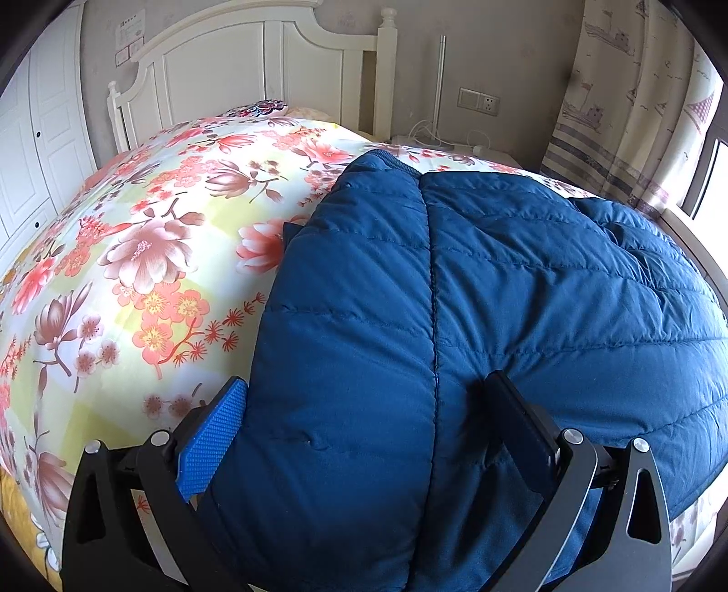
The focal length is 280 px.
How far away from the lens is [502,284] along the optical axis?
0.428 ft

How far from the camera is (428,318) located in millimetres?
118

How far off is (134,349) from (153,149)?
0.36 metres

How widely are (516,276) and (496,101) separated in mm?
1142

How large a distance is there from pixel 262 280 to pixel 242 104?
1177mm

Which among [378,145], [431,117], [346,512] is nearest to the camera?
[346,512]

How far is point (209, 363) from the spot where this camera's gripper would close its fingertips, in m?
0.09

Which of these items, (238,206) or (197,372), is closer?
(197,372)

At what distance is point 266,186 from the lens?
25.9cm

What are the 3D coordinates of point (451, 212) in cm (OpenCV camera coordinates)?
(5.4, -5.6, 16.8)

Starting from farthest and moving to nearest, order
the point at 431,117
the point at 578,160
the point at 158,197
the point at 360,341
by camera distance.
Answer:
the point at 431,117
the point at 578,160
the point at 158,197
the point at 360,341

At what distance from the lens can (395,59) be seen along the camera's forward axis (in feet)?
2.46

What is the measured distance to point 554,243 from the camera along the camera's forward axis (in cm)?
14.6

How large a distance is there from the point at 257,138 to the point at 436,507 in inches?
16.05

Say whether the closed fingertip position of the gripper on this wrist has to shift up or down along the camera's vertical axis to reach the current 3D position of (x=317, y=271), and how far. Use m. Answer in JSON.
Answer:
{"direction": "up", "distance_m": 0.047}

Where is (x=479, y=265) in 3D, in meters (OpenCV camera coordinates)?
(0.059, -0.017, 0.137)

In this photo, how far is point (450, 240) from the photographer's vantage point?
14.7cm

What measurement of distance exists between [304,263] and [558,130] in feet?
3.48

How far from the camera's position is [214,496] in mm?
71

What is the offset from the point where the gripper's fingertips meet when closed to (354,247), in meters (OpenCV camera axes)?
(-0.006, -0.059, 0.001)

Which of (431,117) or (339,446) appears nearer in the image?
(339,446)

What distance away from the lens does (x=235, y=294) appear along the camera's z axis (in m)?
0.18

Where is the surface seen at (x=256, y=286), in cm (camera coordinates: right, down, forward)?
(-7.8, -0.9, 18.7)

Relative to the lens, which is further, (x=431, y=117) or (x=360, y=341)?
(x=431, y=117)

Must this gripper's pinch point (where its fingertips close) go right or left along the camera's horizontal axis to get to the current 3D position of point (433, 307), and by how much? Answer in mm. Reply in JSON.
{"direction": "right", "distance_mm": 30}

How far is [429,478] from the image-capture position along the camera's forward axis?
0.08 m

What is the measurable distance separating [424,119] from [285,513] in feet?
3.95
